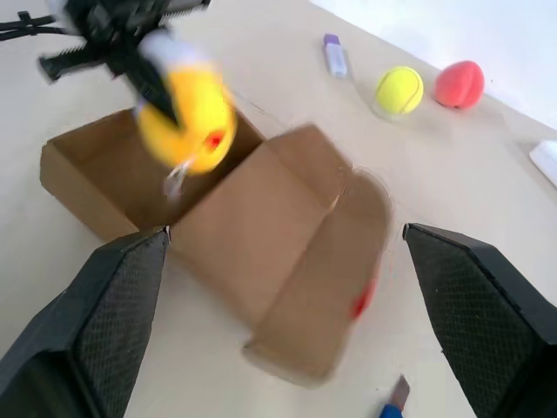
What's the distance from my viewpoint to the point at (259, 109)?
Around 436 millimeters

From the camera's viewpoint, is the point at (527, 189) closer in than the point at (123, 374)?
No

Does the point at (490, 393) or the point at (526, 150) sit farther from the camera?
The point at (526, 150)

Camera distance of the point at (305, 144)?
Around 308 millimeters

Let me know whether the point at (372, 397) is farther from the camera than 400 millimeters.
No

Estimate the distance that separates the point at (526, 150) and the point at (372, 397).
Around 469 millimeters

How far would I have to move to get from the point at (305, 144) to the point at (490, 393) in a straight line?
Around 261 millimeters

